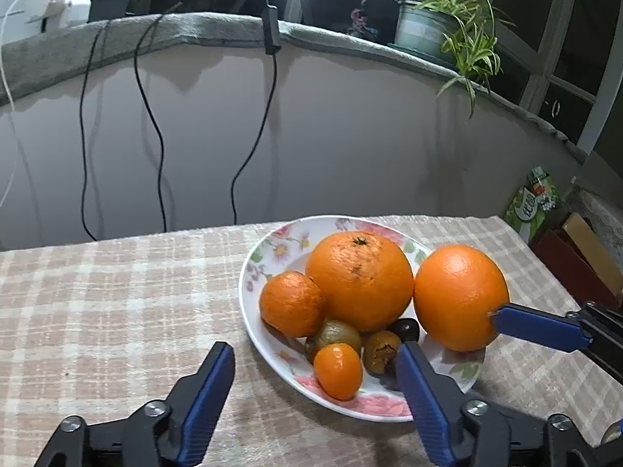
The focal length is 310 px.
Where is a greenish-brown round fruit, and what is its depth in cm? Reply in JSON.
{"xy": [334, 335], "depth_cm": 16.9}
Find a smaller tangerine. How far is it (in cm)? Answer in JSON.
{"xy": [292, 303], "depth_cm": 15.8}
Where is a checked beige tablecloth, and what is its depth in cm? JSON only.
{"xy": [95, 295], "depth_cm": 18.4}
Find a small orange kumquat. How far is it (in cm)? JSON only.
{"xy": [338, 370], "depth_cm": 14.3}
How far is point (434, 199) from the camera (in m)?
0.624
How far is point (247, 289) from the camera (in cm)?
18.6
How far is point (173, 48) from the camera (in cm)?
26.9
